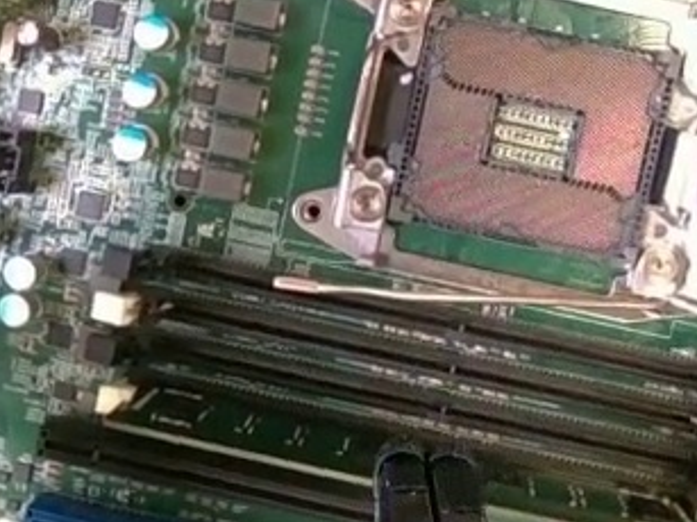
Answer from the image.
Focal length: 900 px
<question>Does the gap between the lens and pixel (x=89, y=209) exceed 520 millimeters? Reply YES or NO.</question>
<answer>NO</answer>
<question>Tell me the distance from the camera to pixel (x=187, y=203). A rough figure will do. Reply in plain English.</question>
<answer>Estimated at 217 millimeters.</answer>
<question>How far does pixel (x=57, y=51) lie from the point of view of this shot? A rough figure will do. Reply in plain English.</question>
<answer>Close to 215 millimeters.</answer>
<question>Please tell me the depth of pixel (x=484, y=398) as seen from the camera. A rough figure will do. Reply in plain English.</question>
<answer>Looks like 218 millimeters.</answer>
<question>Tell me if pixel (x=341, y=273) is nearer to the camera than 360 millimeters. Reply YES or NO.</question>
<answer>YES</answer>
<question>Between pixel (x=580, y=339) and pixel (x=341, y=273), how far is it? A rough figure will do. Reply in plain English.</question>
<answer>It comes to 59 millimeters.</answer>
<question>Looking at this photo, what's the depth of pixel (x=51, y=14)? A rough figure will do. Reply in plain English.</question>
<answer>Estimated at 214 millimeters.</answer>
